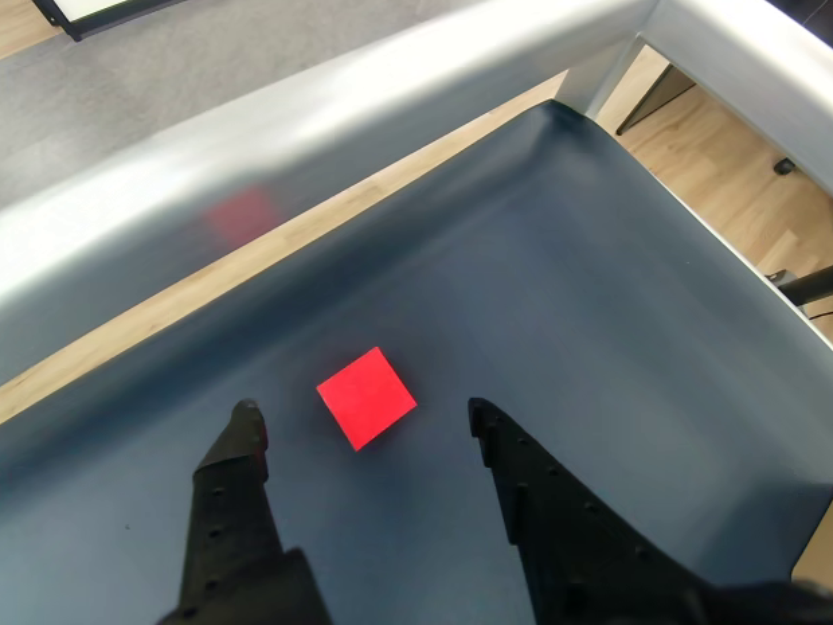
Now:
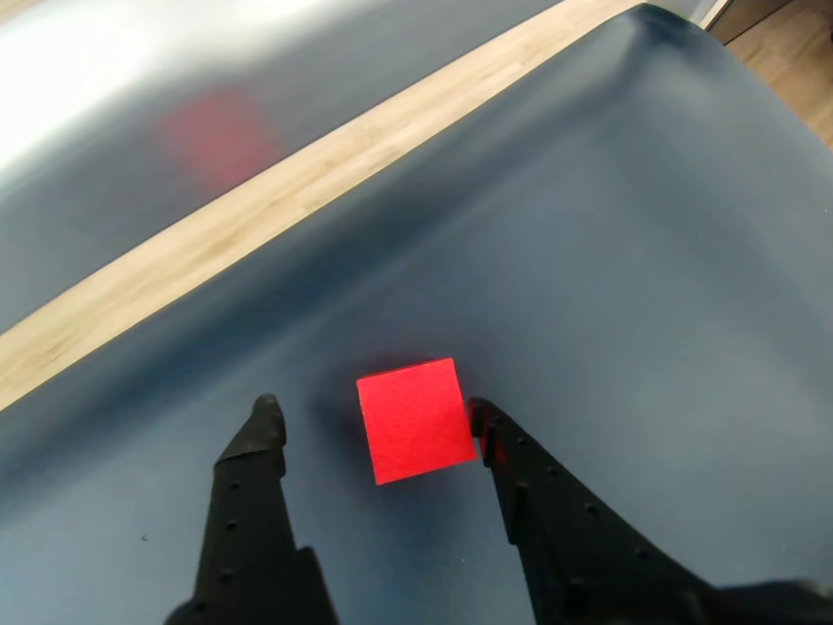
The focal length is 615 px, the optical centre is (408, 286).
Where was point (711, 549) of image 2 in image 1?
out of view
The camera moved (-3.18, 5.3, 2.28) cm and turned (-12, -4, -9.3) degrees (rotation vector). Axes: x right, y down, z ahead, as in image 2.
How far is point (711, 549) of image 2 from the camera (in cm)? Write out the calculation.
Match in image 1: out of view, so can't triangulate
Depth: about 16.4 cm
